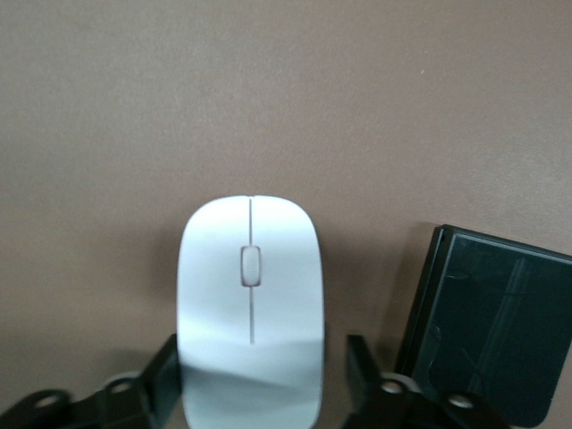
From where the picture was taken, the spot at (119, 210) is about 151 mm away.
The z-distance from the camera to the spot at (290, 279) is 142 mm.
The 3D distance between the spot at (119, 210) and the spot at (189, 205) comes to 30 mm.
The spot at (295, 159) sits 155 mm from the camera.
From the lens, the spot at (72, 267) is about 152 mm away.
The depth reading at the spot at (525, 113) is 162 mm.
